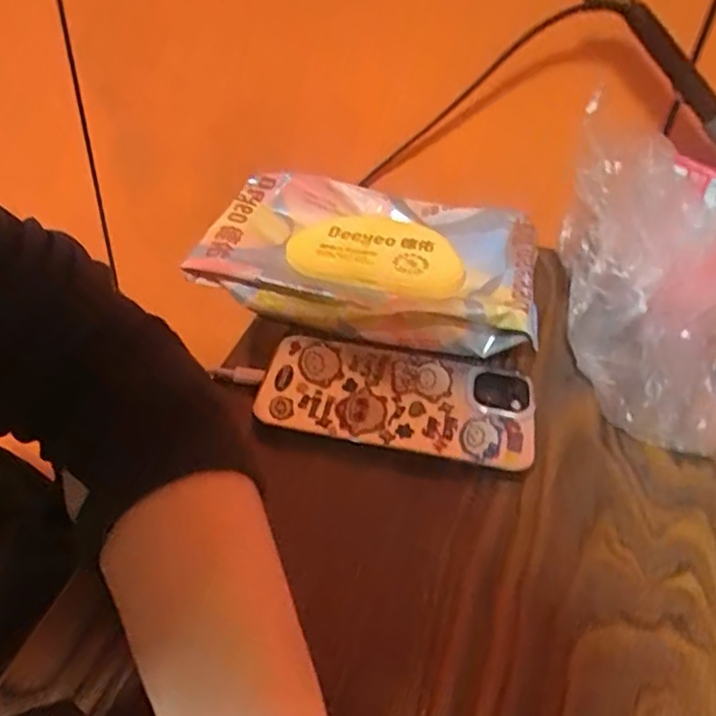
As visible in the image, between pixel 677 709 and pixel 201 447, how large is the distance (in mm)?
221

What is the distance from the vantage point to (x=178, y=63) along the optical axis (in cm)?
48.2

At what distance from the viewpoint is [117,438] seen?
0.290 m

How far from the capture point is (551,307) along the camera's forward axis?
49.2 centimetres

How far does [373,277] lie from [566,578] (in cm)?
20.6

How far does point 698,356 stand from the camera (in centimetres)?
35.1

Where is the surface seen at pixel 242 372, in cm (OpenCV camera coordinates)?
(-6.6, 0.8, 39.1)

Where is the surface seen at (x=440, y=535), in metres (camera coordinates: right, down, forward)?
(0.039, 0.085, 0.325)

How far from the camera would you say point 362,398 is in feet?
1.231

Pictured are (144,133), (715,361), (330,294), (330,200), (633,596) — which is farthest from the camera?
(144,133)

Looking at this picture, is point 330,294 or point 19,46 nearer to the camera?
point 330,294

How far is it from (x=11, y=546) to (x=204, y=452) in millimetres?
339

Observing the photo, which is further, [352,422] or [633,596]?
[352,422]

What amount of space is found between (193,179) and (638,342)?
36.4 centimetres

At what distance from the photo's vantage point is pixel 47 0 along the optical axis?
51.9 centimetres

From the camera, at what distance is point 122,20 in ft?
1.611

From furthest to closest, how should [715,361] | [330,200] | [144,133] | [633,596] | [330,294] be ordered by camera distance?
[144,133], [330,200], [330,294], [715,361], [633,596]

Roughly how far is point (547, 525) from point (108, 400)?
0.211 meters

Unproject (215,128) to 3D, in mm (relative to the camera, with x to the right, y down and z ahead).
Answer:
(-105, -169, 501)

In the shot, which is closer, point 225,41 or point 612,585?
point 612,585

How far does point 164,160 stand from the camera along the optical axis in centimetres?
55.8

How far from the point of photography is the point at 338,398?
0.373 metres

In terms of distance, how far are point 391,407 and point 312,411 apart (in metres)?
0.043
